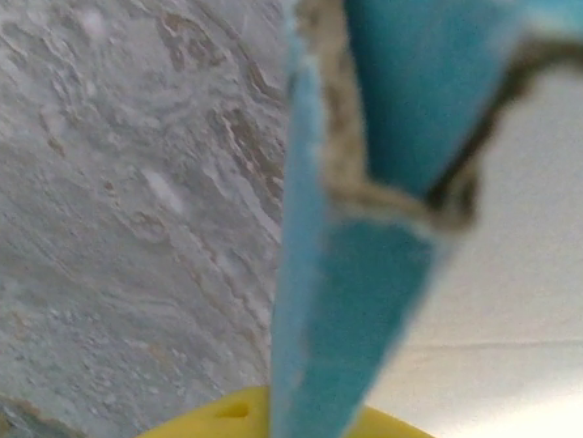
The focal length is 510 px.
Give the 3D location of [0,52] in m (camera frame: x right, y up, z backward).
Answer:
(-0.152, 0.086, -0.259)

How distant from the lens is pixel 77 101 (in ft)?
0.919

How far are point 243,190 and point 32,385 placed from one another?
0.571 feet

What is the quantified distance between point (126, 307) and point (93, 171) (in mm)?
76

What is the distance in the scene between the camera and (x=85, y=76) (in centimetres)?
28.9

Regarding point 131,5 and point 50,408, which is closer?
point 50,408

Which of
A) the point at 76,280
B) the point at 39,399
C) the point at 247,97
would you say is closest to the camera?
the point at 39,399

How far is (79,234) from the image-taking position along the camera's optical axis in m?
0.255

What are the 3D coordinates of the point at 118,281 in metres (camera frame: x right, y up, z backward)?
(-0.090, -0.032, -0.261)

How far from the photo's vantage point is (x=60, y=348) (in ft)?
0.758

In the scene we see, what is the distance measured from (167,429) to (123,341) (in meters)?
0.193

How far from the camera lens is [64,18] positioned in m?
0.292

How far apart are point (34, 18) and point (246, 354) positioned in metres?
0.225

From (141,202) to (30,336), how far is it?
0.309 feet

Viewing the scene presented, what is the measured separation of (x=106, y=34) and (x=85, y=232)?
0.426 feet

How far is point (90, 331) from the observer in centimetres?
24.3

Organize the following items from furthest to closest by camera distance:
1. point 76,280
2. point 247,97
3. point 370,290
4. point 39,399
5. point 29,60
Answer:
point 247,97 → point 29,60 → point 76,280 → point 39,399 → point 370,290

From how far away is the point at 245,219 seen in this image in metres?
0.334

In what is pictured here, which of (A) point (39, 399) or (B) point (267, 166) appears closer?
(A) point (39, 399)

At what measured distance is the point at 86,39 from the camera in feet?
0.978

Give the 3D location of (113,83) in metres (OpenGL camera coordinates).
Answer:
(-0.106, 0.081, -0.300)

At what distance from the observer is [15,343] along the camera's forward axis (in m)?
0.219

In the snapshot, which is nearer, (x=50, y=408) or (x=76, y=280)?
(x=50, y=408)
